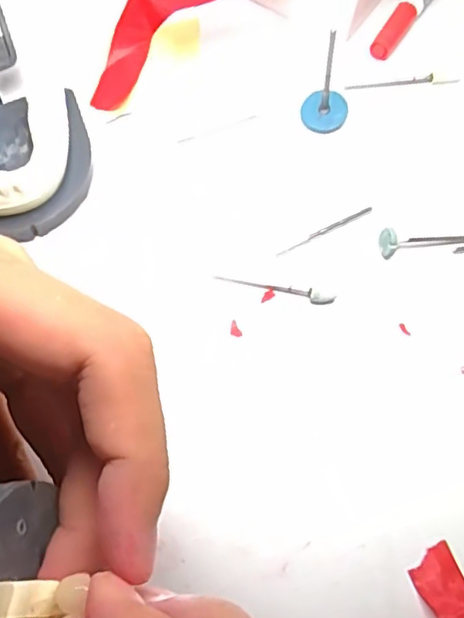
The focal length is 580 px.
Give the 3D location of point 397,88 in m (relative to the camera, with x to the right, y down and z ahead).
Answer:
(0.071, -0.095, 0.269)

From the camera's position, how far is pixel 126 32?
10.36 inches

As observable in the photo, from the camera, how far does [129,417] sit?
11.1 cm

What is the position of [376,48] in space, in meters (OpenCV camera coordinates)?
(0.062, -0.113, 0.272)

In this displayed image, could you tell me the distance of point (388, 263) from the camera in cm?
23.0

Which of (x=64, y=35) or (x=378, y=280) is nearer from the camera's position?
(x=378, y=280)

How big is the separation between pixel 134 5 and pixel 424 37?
129 mm

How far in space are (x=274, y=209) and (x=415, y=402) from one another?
92mm

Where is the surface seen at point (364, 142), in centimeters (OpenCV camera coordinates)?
(5.4, -6.9, 25.6)

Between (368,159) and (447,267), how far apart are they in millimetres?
57

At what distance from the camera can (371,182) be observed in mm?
246

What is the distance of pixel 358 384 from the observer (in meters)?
0.213

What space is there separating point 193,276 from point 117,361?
0.372 ft

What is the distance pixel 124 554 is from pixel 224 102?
204 mm

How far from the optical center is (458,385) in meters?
0.211

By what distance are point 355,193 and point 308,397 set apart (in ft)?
0.285

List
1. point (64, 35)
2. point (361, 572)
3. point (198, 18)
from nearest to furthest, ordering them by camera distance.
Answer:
point (361, 572) → point (198, 18) → point (64, 35)

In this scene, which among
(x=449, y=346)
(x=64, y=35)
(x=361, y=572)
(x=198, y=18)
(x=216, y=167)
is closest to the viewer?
(x=361, y=572)

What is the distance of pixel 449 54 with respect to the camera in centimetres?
27.5

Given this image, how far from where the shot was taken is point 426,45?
0.277m

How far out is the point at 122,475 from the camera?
0.364ft

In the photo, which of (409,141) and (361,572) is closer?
(361,572)

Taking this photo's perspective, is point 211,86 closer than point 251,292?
No
